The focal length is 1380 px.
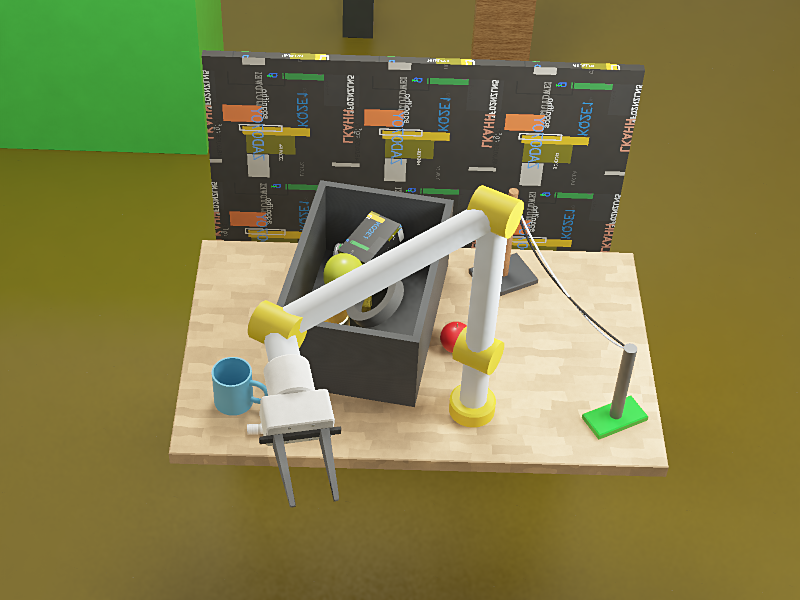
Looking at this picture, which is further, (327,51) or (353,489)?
(327,51)

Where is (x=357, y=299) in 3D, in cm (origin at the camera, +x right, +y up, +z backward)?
(-6.5, 0.1, -209.8)

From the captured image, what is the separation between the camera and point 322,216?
2.666 metres

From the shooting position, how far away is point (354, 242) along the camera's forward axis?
8.501ft

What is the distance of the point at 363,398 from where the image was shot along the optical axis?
2494 millimetres

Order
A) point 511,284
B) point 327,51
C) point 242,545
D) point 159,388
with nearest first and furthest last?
1. point 511,284
2. point 242,545
3. point 159,388
4. point 327,51

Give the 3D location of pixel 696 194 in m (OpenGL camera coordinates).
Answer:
(0.878, 0.312, -4.091)

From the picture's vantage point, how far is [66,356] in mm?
3547

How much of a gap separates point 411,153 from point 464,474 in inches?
33.04

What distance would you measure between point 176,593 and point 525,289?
1.060m

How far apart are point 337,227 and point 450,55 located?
1.965m

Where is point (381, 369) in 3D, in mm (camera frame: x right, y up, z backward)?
(-33, -122, -2431)

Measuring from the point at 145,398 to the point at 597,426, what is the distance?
141.1 centimetres

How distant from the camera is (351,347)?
240.5 cm

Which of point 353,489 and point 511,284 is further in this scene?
point 353,489

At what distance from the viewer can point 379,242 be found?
258.1cm

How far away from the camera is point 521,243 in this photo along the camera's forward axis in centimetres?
311.6

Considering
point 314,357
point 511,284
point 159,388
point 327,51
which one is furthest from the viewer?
point 327,51

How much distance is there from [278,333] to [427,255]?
257 millimetres

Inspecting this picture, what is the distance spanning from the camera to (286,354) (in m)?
2.040

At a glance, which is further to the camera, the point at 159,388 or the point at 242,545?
the point at 159,388

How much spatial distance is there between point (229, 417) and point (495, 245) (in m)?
0.610

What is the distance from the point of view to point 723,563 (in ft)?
10.406
